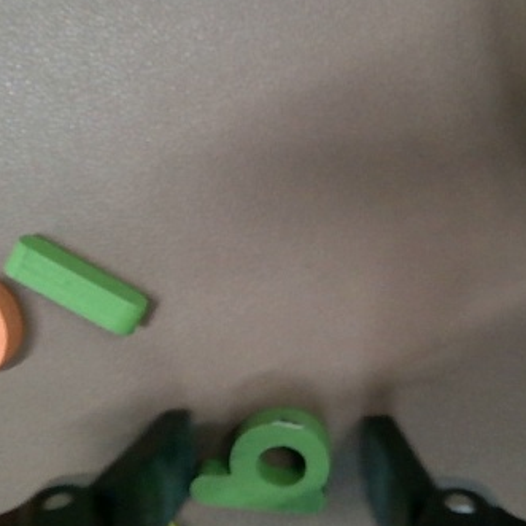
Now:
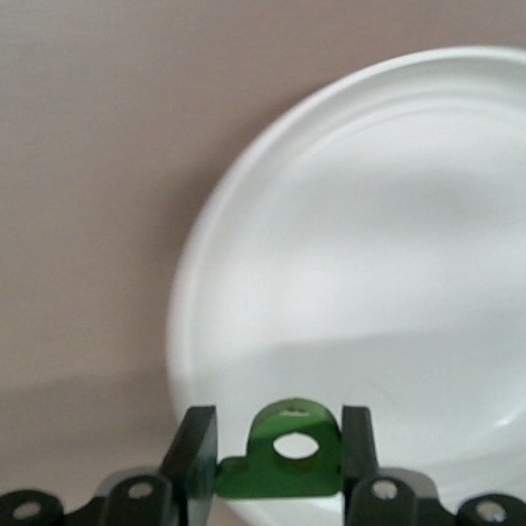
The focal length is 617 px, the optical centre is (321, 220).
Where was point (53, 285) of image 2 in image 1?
[359, 8]
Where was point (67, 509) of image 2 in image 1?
on the gripper
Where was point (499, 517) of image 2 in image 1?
on the gripper
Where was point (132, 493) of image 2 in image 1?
on the gripper
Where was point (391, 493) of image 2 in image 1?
on the gripper
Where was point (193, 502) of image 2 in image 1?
on the gripper
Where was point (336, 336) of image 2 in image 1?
out of view
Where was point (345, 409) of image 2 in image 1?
on the gripper
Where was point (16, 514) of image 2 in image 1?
on the gripper
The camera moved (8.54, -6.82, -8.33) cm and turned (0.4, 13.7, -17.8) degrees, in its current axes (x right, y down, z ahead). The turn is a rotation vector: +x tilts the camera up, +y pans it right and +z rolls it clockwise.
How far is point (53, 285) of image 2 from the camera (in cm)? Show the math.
Match in image 1: (359, 8)
Lens distortion: small
With the camera's turn undone = (359, 8) rotated by (-0.4, -13.7, 17.8) degrees = (276, 11)
Shift in y = 11 − 285 = -274 px
Pixels from centre = 11 − 220 = -209 px
Depth = (focal length × move down − pixels from centre × move ahead) ÷ shift = (617 × (-6.82) − (-209) × (-8.33)) ÷ (-274) = (-4207.94 − 1740.97) ÷ (-274) = -5948.91 ÷ (-274) = 21.7 cm
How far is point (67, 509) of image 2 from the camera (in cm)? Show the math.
Match in image 1: it moves with the camera, so can't triangulate
Depth by eye ≈ 23.5 cm
